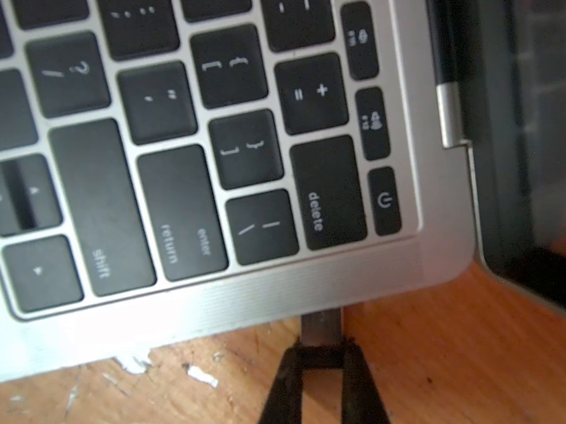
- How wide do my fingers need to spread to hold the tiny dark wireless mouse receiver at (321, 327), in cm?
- 1.2 cm or so.
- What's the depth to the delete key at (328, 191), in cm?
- Its depth is about 8.2 cm.
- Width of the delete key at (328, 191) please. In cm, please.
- Looks like 1.6 cm.
